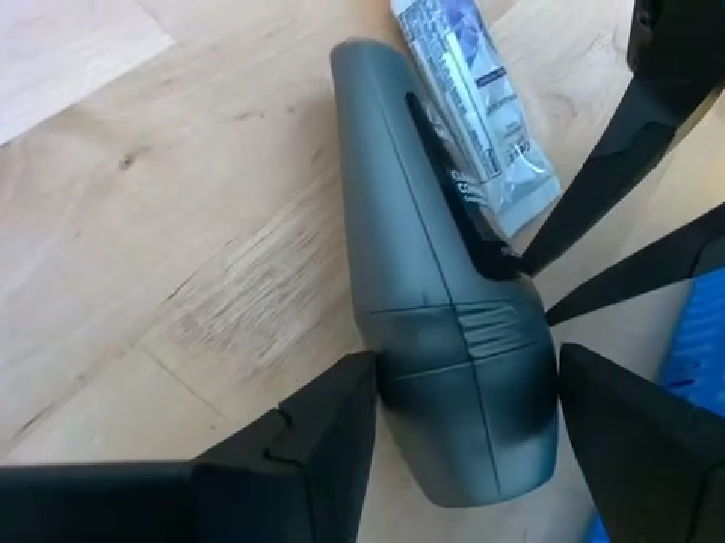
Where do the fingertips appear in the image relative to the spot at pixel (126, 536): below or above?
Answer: Above.
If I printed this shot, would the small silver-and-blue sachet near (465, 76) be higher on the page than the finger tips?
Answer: Yes.
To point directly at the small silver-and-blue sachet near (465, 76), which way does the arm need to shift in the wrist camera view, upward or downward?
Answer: Up.
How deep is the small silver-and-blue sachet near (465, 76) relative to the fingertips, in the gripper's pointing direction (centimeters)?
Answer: 6.8 cm.
